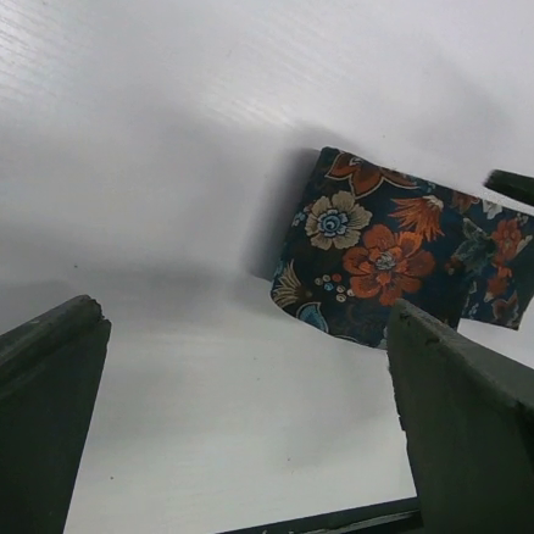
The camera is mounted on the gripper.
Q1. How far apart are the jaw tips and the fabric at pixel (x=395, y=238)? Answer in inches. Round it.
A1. Roughly 3 in.

